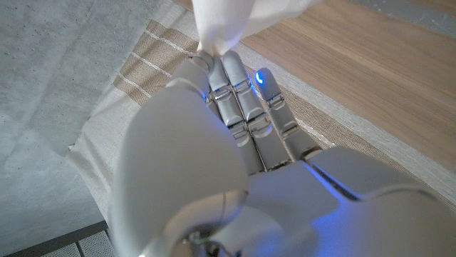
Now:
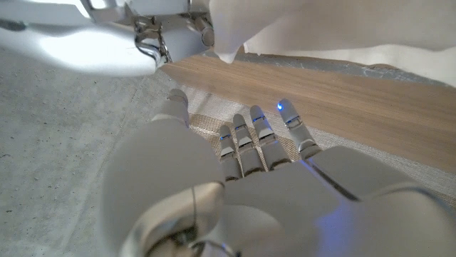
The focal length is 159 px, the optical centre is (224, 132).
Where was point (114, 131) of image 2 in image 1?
[79, 19]
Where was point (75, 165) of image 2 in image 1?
[35, 41]
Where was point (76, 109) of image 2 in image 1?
out of view
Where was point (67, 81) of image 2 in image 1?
out of view
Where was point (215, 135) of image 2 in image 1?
[185, 53]
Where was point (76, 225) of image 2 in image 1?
[38, 105]
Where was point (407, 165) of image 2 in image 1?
[314, 93]
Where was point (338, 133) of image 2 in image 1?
[278, 61]
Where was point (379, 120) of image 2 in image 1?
[293, 36]
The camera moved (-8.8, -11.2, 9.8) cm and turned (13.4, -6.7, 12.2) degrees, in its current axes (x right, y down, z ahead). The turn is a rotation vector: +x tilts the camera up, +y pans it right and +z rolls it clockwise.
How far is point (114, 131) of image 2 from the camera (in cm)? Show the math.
In image 1: (79, 19)
Lens distortion: small, but non-square pixels can throw off triangulation
Depth by eye ≈ 59.6 cm
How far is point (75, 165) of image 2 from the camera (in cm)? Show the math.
In image 1: (35, 41)
Lens distortion: small, but non-square pixels can throw off triangulation
Depth by eye ≈ 53.6 cm
